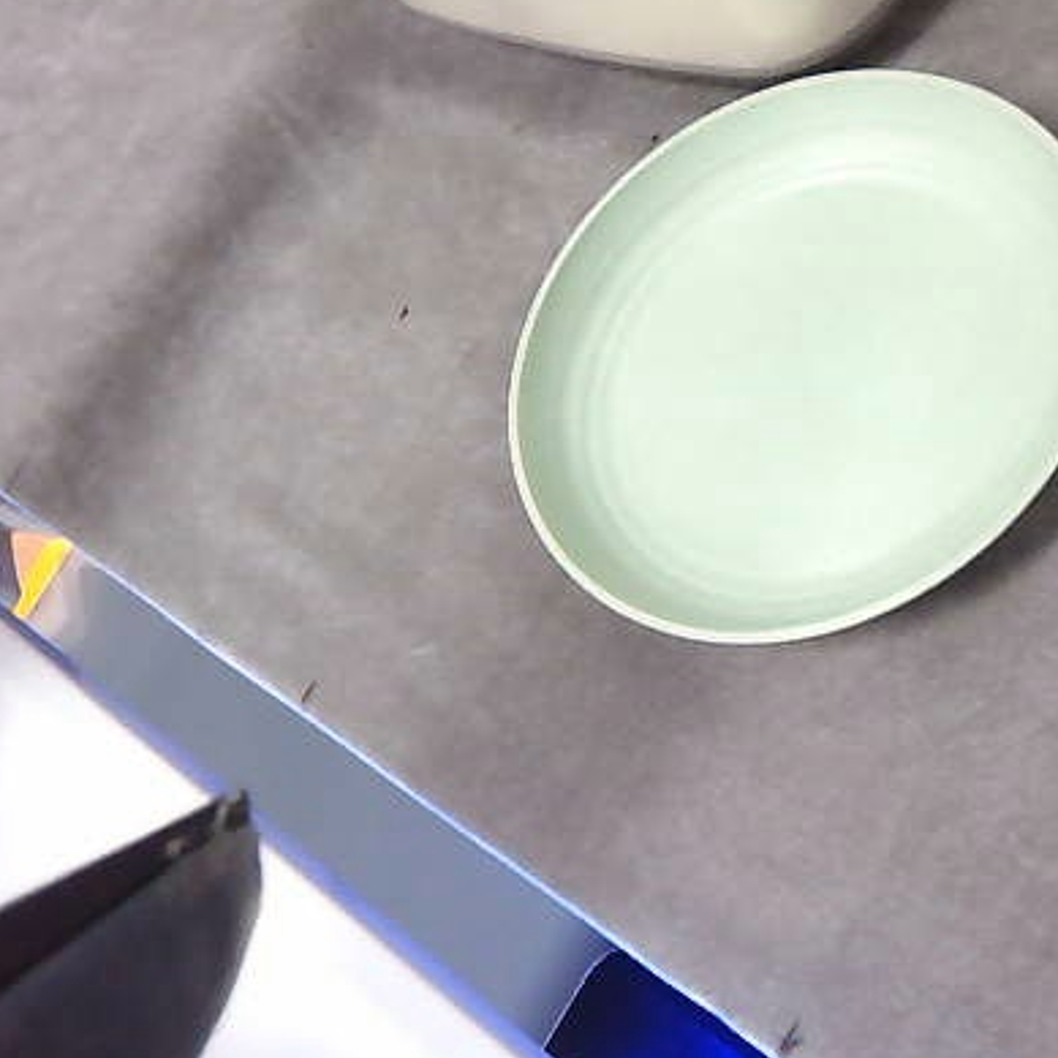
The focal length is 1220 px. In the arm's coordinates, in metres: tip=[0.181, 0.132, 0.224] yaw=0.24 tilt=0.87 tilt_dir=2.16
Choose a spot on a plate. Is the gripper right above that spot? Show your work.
Plate: at (814, 349)
Going straight down, the gripper lands at: (997, 1021)
Offset right in the image ≈ -0.038 m
Offset up in the image ≈ 0.207 m
Image right, in the arm's axes = (cos(yaw), sin(yaw)) = (cos(0.24), sin(0.24)) = (0.971, 0.238)
Image up, in the arm's axes = (-sin(yaw), cos(yaw)) = (-0.238, 0.971)
Move = offset right × image right + offset up × image up = -0.038 × (0.971, 0.238) + 0.207 × (-0.238, 0.971) = (-0.086, 0.192) m
Goal = tip + move = (0.181, 0.132) + (-0.086, 0.192) = (0.095, 0.324) m
Distance to move = √((-0.086)² + 0.192²) = 0.210 m
Lined up (within 0.02 m)? 0.210 ≥ 0.02, so no
